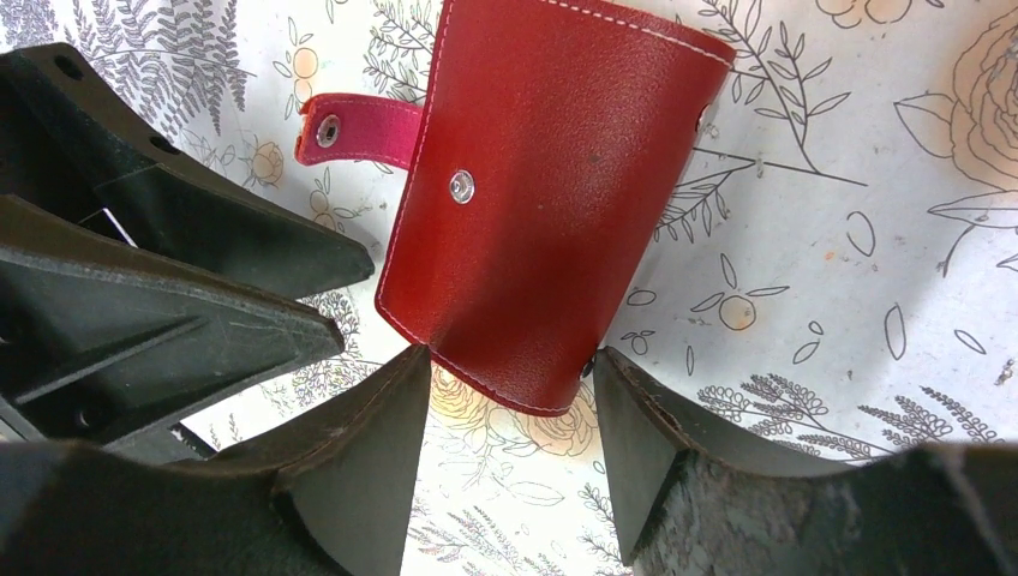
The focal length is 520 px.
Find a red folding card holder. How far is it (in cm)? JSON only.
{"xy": [574, 83], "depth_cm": 11.9}
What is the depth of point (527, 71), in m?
0.122
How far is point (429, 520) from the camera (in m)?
0.204
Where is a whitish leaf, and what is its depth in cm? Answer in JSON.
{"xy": [923, 111], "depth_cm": 11.2}
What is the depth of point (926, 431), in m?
0.122
